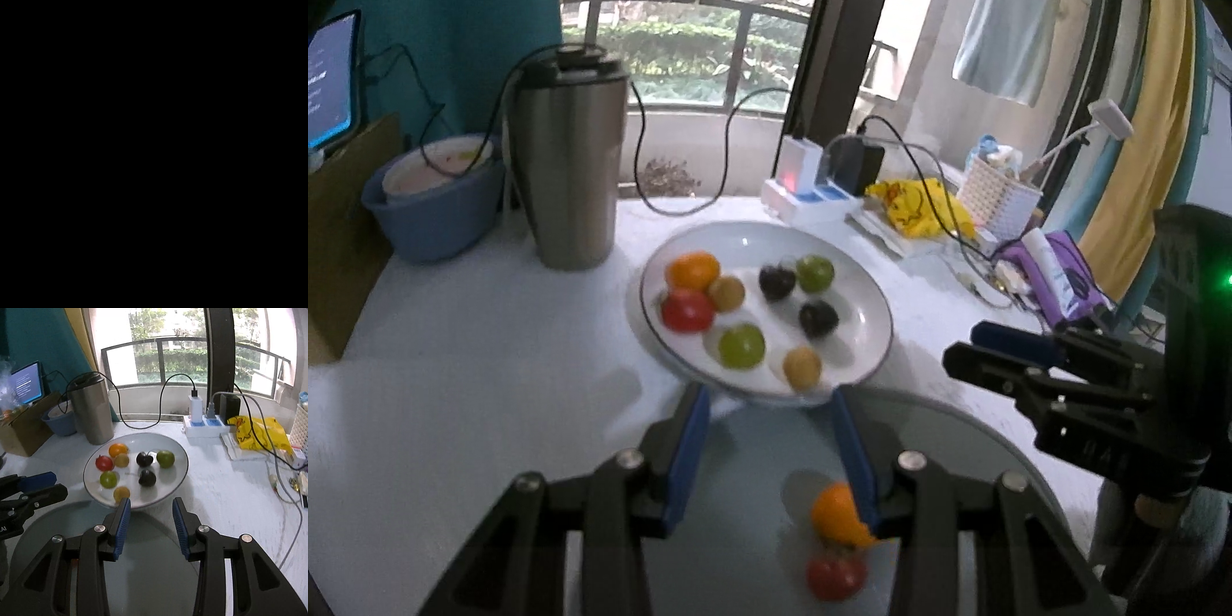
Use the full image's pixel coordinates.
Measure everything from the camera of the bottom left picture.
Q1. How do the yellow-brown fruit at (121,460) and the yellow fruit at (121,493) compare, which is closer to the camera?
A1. yellow fruit

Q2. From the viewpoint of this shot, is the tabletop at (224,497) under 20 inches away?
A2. yep

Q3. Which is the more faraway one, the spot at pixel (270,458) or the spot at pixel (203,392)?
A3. spot at pixel (203,392)

